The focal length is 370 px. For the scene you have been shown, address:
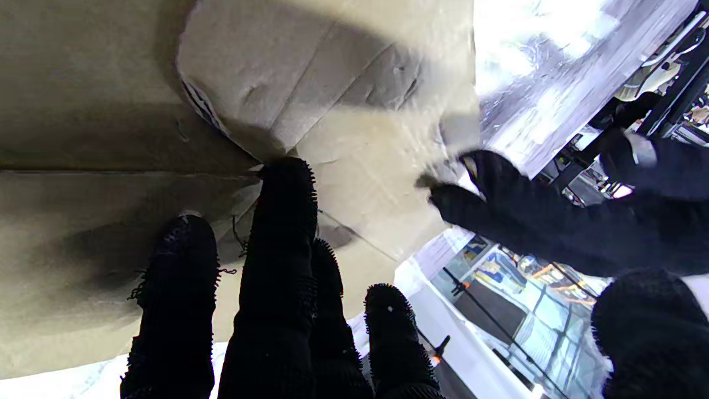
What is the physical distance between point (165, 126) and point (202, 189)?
19 millimetres

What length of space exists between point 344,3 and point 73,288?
0.12m

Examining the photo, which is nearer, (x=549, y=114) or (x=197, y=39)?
(x=197, y=39)

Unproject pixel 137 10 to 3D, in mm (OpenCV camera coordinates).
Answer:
(-42, -37, 69)

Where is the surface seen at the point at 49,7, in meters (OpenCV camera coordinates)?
(-0.052, -0.033, 0.059)

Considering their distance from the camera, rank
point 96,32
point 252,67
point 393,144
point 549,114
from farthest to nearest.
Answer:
1. point 549,114
2. point 393,144
3. point 252,67
4. point 96,32

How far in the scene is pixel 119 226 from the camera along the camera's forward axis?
4.06 inches

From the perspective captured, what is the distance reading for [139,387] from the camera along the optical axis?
0.08 m

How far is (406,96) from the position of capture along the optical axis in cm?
14.4

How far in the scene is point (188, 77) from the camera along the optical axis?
0.09 meters

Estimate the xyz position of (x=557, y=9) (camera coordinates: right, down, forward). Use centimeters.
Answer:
(11.4, -10.7, 21.3)

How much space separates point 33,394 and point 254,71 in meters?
0.15

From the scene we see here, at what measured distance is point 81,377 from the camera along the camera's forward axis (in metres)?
0.15

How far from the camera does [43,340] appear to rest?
11.5 cm

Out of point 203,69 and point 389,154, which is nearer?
point 203,69

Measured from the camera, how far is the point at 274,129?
10.3 centimetres

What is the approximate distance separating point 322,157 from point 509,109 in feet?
0.72

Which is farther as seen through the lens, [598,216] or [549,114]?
[549,114]

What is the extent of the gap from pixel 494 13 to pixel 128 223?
16.9cm

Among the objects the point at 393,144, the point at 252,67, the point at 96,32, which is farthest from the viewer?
the point at 393,144

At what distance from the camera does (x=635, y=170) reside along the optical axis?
0.489 ft

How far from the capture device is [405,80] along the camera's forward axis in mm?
135

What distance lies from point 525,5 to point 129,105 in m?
0.18
